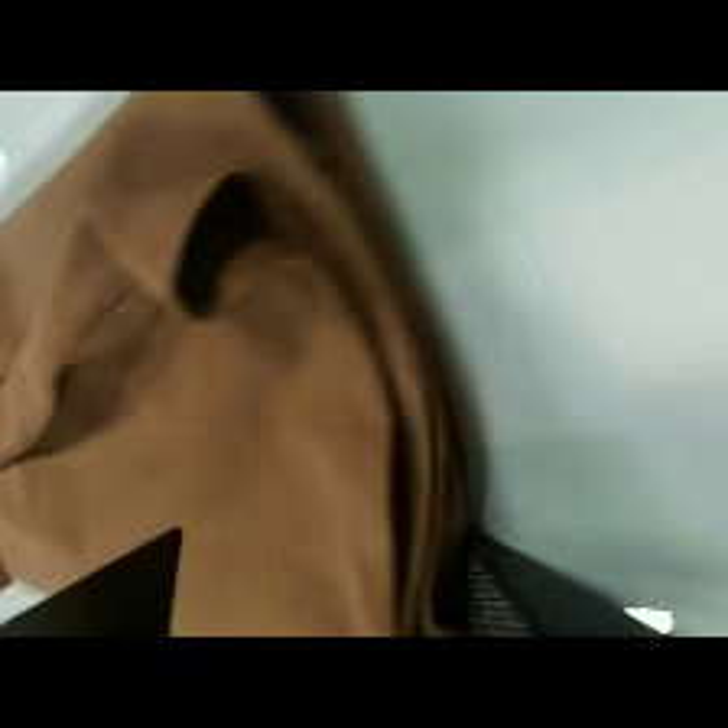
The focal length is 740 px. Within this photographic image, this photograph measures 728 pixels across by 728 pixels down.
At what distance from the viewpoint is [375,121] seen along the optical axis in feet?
0.493

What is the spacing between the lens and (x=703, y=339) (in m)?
0.126

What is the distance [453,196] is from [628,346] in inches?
1.72

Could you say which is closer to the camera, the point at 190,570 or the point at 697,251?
the point at 697,251

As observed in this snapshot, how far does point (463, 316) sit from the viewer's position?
15.7 centimetres

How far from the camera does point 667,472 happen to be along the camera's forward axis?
0.142 metres

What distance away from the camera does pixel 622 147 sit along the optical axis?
0.398ft

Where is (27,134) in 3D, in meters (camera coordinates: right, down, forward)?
(-0.092, -0.086, 0.238)

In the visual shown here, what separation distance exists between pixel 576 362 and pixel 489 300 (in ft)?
0.070

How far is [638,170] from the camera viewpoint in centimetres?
12.1

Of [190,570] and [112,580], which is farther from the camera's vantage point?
[190,570]

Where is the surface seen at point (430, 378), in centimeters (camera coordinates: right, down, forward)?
(2.5, -0.6, 16.2)

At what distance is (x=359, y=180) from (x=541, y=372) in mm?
55

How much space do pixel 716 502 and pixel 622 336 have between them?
0.117 ft

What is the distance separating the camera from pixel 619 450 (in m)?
0.146

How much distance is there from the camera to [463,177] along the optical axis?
0.468ft

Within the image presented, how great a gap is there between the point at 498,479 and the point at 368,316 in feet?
0.158

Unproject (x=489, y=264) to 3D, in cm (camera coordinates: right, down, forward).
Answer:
(3.4, -2.8, 14.7)

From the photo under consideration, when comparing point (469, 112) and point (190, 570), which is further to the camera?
point (190, 570)

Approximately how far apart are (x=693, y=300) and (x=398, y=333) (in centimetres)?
5.7

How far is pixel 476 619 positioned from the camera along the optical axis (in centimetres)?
18.3
